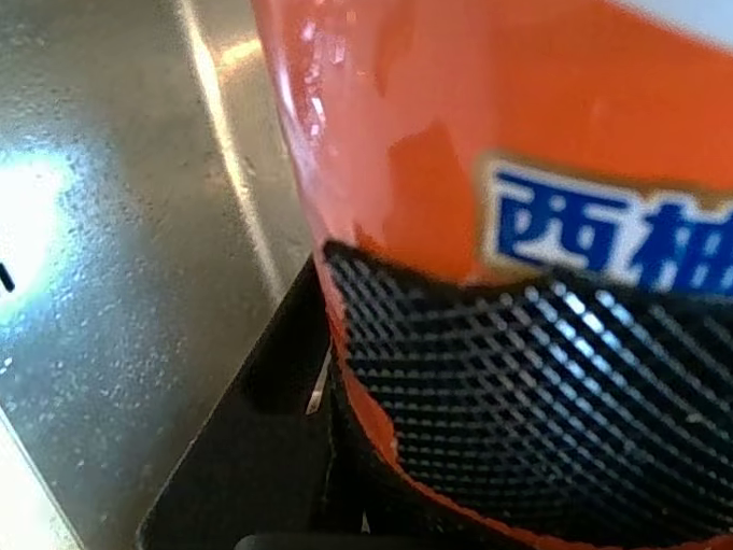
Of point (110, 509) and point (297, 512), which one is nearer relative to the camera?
point (297, 512)

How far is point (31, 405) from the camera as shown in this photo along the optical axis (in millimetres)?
429

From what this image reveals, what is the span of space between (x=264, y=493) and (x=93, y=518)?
0.439m

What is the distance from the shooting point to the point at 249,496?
81mm

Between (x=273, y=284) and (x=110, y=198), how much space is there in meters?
0.143

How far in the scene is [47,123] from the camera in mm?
408

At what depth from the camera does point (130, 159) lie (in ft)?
1.482

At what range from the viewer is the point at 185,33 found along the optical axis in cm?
45.8

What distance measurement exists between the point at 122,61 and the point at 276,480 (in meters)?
0.408

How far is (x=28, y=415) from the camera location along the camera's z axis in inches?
16.89

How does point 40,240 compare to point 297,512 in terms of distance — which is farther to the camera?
point 40,240

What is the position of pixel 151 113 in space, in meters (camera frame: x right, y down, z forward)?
(-0.132, -0.102, 0.457)

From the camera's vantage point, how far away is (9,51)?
0.386 meters

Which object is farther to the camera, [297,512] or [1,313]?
[1,313]

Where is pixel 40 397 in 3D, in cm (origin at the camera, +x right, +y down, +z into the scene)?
(-18.4, 6.9, 43.3)

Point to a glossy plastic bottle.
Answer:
[636, 115]

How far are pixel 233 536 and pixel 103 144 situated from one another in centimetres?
40.0

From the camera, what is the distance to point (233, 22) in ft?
1.369
